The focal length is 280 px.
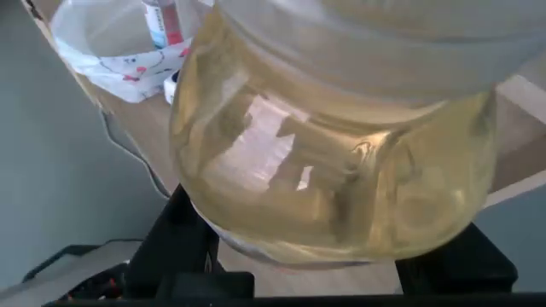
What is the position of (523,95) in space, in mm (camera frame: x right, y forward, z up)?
(266, 293, 60)

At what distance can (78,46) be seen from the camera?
49.7cm

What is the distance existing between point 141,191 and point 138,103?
2.298 feet

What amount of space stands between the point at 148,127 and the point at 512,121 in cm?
51.6

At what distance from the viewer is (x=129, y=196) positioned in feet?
3.600

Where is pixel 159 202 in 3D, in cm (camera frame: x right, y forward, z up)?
(-45.3, 110.7, -20.1)

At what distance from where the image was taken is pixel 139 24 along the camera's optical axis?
1.868 ft

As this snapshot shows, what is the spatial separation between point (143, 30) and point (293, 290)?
1.878 ft

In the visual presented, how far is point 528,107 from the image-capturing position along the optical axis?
0.285 meters

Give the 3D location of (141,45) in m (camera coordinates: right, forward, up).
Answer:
(-0.275, 0.578, 0.223)

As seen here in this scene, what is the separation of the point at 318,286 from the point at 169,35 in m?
0.473

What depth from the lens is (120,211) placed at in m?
1.064

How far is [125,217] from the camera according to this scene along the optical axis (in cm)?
105.7

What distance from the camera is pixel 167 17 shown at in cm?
45.6

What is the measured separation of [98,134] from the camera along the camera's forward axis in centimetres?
123.2

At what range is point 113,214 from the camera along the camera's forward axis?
1055 millimetres

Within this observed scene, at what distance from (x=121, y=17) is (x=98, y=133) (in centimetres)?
86.5
